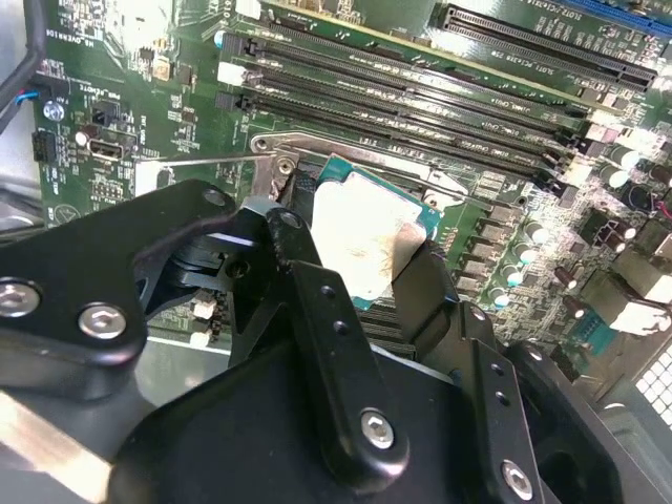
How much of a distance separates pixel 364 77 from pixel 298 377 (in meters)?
0.133

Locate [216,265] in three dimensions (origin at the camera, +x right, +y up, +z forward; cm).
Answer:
(-2.9, -0.4, 10.4)

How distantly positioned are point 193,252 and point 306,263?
0.093 feet

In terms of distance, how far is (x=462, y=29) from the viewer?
153 millimetres

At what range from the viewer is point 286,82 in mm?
168

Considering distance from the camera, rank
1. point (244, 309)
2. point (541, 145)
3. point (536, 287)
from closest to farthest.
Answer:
point (244, 309)
point (541, 145)
point (536, 287)

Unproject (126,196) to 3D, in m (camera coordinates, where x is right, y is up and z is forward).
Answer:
(-0.098, 0.025, 0.196)

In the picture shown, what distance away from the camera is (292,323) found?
0.265 ft

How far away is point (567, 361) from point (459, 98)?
0.546 ft

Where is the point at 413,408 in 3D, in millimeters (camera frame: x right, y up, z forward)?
(15, -30, 79)

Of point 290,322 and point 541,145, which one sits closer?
point 290,322

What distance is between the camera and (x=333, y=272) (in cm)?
9.4

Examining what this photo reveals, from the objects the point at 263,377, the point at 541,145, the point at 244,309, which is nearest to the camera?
the point at 263,377

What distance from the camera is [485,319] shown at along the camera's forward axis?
0.386 feet

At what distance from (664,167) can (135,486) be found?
23.3 cm

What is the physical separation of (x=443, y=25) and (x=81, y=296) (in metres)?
0.150

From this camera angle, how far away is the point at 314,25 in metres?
0.141

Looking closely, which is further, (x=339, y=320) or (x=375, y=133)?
(x=375, y=133)

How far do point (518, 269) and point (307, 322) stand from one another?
17.6 centimetres

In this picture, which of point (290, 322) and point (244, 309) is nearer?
point (290, 322)

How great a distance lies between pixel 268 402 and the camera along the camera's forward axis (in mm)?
65

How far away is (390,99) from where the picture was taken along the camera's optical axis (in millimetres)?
173

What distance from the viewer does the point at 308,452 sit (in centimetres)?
6.1
